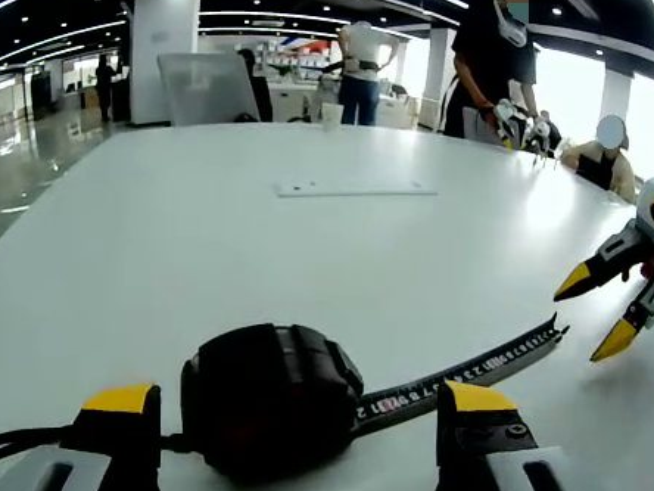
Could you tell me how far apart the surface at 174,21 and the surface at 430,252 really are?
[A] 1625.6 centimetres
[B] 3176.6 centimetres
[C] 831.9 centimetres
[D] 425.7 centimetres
[D]
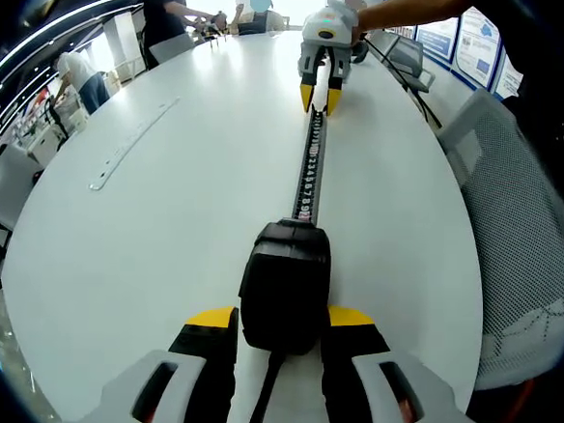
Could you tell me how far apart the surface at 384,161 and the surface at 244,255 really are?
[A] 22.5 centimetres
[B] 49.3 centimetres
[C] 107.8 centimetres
[A]
